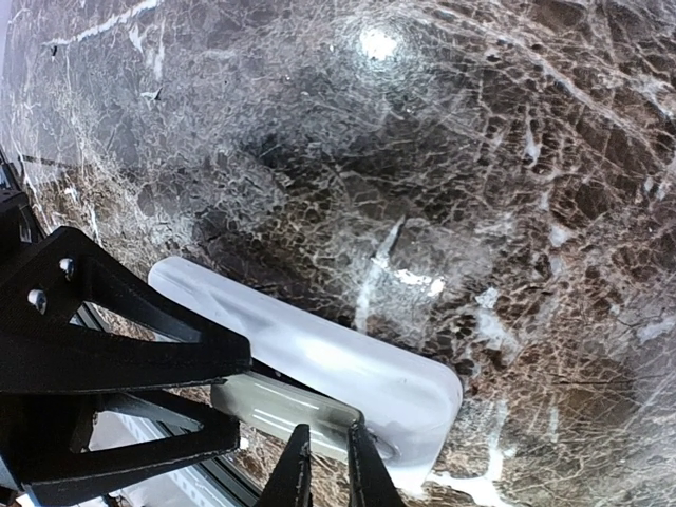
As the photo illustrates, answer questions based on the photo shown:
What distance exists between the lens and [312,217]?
0.110 m

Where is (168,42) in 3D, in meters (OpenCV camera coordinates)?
(-0.068, -0.090, 0.126)

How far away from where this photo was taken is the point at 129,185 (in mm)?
166

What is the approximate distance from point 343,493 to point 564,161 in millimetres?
158

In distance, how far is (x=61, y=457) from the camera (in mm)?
81

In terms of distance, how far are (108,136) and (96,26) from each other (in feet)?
0.242

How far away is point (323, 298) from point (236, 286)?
0.032 metres

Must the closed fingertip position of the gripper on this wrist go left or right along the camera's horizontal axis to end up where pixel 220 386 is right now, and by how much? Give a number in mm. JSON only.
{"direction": "left", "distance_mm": 39}

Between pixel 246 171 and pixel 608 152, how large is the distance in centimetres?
10.8

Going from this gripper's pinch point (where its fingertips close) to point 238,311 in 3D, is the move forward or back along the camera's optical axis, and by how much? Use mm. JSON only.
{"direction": "forward", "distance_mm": 26}

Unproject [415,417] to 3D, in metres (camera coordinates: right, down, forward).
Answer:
(0.025, 0.046, 0.094)

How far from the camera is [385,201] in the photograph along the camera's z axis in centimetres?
9.6

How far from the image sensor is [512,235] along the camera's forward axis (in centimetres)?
8.0

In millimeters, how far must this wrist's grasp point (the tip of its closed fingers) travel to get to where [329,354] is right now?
25

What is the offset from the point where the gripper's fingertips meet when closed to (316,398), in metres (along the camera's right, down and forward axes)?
(-0.004, -0.008, 0.012)

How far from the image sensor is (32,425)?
86mm

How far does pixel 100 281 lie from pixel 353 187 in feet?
0.282

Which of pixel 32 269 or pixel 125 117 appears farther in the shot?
pixel 125 117

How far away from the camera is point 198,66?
11.9cm

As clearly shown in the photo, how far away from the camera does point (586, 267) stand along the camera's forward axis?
0.235 ft

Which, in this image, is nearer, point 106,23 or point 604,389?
point 604,389

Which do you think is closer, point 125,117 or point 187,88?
point 187,88

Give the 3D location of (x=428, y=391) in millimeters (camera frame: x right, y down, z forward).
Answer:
(27, 37, 90)

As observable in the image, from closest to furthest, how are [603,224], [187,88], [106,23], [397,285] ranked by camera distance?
[603,224] < [397,285] < [187,88] < [106,23]

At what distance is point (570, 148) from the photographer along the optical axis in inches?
2.64

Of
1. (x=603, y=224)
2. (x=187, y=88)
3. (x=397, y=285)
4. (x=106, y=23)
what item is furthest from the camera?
(x=106, y=23)

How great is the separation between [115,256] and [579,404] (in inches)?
9.28
